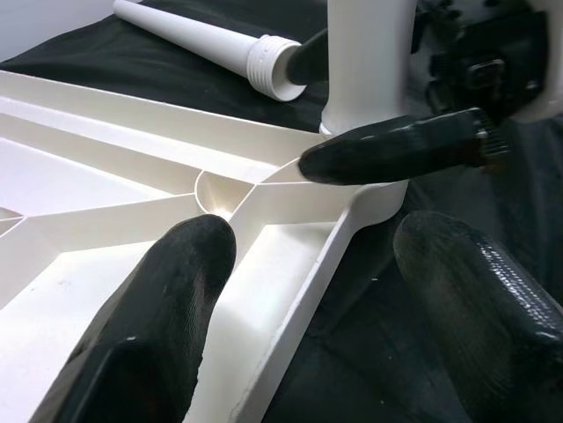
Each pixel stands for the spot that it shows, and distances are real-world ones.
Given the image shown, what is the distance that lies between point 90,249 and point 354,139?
0.161 metres

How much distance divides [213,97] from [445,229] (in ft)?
0.971

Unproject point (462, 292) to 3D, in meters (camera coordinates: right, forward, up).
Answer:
(0.034, 0.069, -0.016)

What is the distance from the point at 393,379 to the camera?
15.1 centimetres

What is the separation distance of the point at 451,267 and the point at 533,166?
213mm

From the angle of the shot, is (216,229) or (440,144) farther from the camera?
(440,144)

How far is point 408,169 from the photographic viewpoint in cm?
13.9

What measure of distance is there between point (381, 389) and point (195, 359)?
4.12 inches

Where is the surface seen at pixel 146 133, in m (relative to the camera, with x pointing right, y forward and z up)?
(-0.103, 0.265, 0.057)

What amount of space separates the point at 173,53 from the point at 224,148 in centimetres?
22.2

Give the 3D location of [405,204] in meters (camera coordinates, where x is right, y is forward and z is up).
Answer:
(0.075, 0.227, 0.005)

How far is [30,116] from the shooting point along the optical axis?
29.8 centimetres

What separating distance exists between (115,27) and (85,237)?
14.12 inches

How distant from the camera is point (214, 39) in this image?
338mm

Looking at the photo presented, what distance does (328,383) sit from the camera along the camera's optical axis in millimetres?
153

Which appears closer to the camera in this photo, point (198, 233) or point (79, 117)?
point (198, 233)

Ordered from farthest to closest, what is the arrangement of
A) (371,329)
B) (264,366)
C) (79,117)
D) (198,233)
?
1. (79,117)
2. (371,329)
3. (264,366)
4. (198,233)

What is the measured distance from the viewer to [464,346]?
0.069 metres

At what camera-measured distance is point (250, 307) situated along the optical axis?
17.0cm

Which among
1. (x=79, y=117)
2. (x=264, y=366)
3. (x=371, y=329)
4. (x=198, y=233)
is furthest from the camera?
(x=79, y=117)

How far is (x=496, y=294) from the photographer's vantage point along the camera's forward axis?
63mm

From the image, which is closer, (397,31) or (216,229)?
(216,229)

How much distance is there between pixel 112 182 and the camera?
25.2cm
